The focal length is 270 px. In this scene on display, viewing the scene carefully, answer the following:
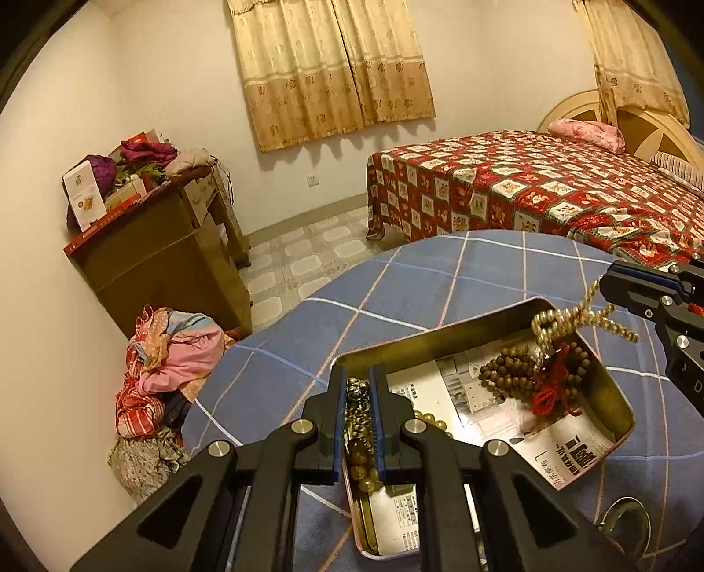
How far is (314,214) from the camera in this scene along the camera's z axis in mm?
2174

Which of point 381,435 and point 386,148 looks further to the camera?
point 386,148

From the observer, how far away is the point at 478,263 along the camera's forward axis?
1.073 feet

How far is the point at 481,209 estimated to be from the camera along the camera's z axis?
681 millimetres

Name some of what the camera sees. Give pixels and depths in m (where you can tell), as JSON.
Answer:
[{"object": "pale gold bead chain", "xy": [568, 317]}, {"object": "blue checked tablecloth", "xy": [440, 273], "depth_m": 0.325}, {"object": "open metal tin", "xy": [440, 337], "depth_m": 0.215}, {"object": "red tassel", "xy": [558, 378], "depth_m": 0.157}]

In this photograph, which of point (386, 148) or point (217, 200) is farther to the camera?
point (386, 148)

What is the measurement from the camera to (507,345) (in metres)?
0.227

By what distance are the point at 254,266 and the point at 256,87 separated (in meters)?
1.356

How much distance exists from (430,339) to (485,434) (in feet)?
0.295

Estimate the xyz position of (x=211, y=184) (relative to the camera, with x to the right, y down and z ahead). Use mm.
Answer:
(-868, -718, 1358)

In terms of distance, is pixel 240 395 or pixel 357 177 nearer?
pixel 240 395

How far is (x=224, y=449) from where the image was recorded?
0.060 metres

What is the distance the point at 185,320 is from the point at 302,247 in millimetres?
1122

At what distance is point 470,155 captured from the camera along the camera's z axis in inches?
33.99

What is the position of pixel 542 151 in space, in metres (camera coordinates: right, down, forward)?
(0.879, -0.713, 0.889)

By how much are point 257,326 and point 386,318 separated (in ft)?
3.767

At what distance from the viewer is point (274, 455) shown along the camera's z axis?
0.062m

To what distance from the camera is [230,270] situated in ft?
3.960
